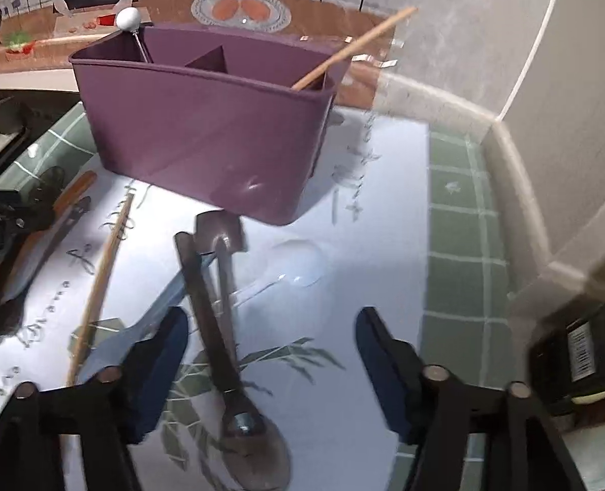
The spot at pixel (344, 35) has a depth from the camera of 27.0 centimeters.
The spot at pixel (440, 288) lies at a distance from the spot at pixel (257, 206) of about 14.2 centimeters.
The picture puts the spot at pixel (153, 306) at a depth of 17.4 centimeters.
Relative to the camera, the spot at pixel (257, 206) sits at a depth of 21.1 centimeters.
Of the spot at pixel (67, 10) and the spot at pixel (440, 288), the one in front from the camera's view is the spot at pixel (440, 288).
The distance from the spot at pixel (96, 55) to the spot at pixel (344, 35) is 23.8 centimeters.
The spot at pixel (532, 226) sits 20.1 centimeters from the camera.
